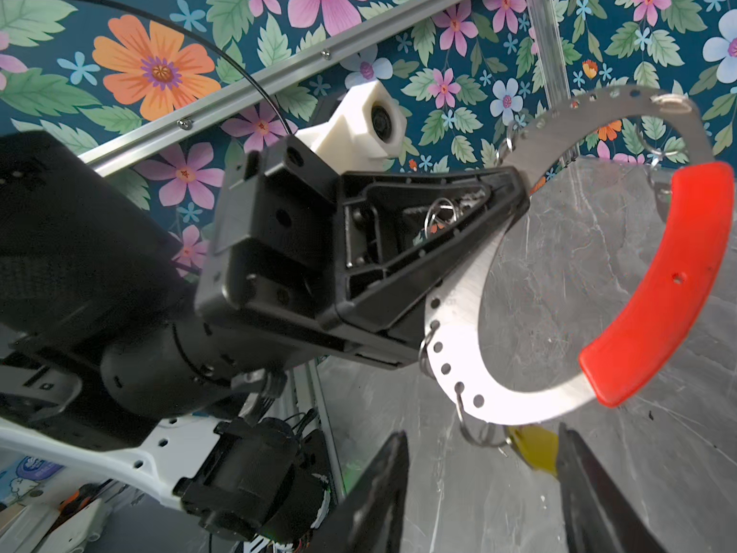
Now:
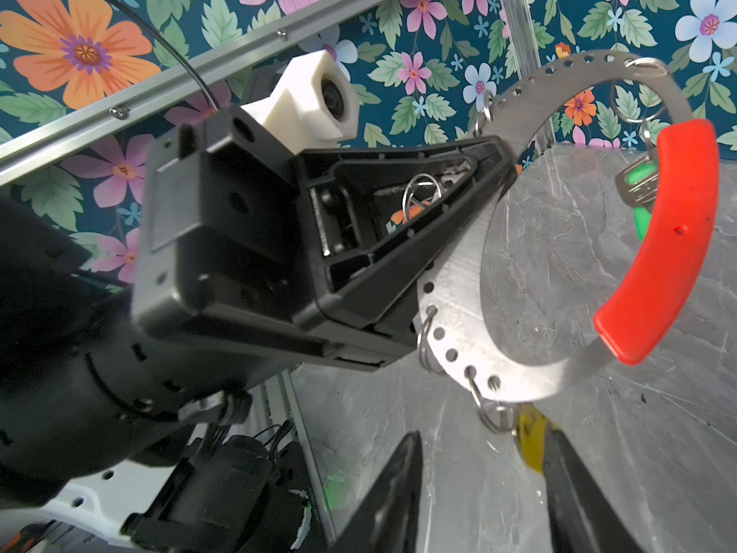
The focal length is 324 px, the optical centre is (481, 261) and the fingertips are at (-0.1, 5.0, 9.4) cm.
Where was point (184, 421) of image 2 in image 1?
[234, 388]
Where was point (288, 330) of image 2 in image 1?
[314, 327]
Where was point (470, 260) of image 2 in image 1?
[473, 282]
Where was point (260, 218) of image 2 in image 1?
[300, 231]
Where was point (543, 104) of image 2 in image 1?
[564, 137]
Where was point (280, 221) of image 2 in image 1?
[317, 233]
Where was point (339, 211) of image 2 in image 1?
[367, 227]
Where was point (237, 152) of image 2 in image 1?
[287, 176]
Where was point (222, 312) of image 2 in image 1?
[260, 308]
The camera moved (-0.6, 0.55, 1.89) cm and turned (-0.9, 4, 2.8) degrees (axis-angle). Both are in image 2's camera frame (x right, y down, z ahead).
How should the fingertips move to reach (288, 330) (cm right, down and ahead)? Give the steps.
Same point in image 1: (314, 327)
Lens distortion: small
Without the rotation = (314, 327) rotated by (0.9, -4, -2.8) degrees = (288, 333)
Parallax in y = 333 − 330 = 3 px, too small to triangulate
Estimated depth ≈ 10.1 cm
Right of the camera ≈ -6.1 cm
Down from the camera ≈ 2.0 cm
Offset = (right, down, depth) − fingertips = (-6.1, 2.0, 10.1) − (-0.1, 5.0, 9.4) = (-6.0, -3.0, 0.7) cm
Between the fingers? no
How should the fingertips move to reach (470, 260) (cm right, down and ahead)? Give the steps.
Same point in image 1: (473, 282)
Lens distortion: small, but non-square pixels can throw off triangulation
Estimated depth ≈ 11.3 cm
Right of the camera = (x − centre x) × depth ÷ focal length = (470 − 481) × 11.3 ÷ 324 = -0.4 cm
Down from the camera = (y − centre y) × depth ÷ focal length = (260 − 261) × 11.3 ÷ 324 = 0.0 cm
Offset = (right, down, depth) − fingertips = (-0.4, 0.0, 11.3) − (-0.1, 5.0, 9.4) = (-0.3, -5.0, 1.9) cm
Between the fingers? no
